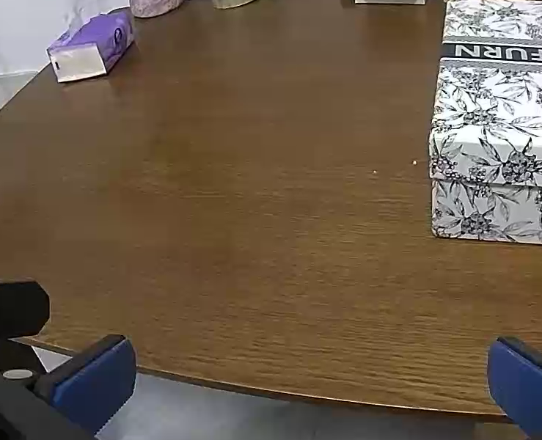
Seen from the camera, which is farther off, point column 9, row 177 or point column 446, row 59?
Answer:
Point column 9, row 177
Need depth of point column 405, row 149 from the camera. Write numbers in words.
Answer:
Fifty-three centimetres
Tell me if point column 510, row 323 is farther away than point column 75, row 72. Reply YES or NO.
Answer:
NO
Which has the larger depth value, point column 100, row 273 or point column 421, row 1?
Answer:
Point column 421, row 1
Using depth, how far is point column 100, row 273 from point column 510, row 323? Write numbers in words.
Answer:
Thirty-five centimetres
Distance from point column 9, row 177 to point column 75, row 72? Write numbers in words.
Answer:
Twenty-four centimetres
